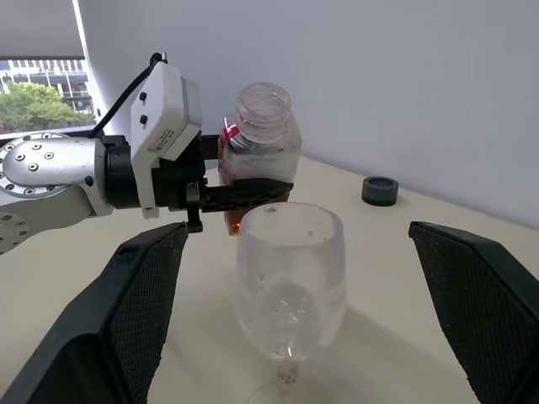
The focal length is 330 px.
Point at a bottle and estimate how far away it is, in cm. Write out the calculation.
Position in the image: (261, 136)
Opposite edges: (259, 82), (259, 177)
Size in the image = 177 − 82 = 95 px
Physical size ≈ 6.5 cm
Depth = focal length × physical size / size in the image = 330 × 6.5 / 95 = 22.6 cm
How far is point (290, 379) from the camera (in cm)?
22.0
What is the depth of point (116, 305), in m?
0.06
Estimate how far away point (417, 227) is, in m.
0.10
